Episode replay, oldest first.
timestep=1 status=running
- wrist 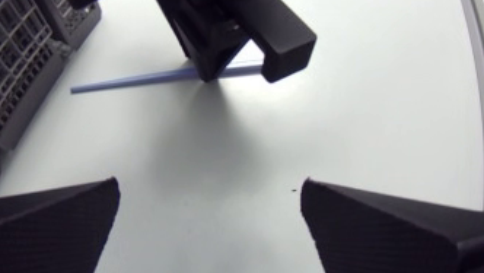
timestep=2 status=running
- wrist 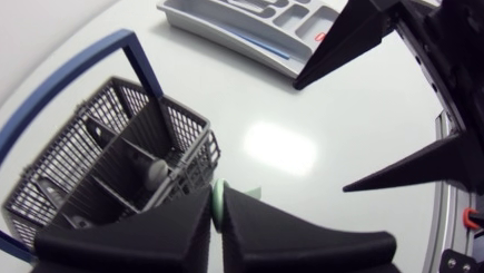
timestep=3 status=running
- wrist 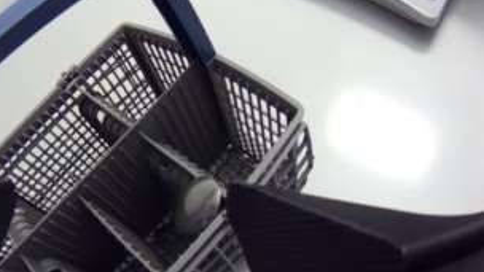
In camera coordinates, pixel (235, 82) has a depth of 21.2 cm.
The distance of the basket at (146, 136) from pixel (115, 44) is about 8.4 cm.
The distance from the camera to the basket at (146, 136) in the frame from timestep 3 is 19.9 cm.
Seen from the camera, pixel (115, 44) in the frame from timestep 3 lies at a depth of 23.9 cm.
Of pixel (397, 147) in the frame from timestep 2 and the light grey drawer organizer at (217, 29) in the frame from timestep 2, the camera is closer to pixel (397, 147) in the frame from timestep 2.
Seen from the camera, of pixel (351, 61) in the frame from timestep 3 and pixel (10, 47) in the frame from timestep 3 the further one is pixel (351, 61) in the frame from timestep 3.
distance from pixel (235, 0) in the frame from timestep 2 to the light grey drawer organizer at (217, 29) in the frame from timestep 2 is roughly 21.8 cm
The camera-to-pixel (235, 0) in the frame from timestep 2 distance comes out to 58.6 cm.
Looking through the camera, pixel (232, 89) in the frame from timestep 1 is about 23.3 cm away.
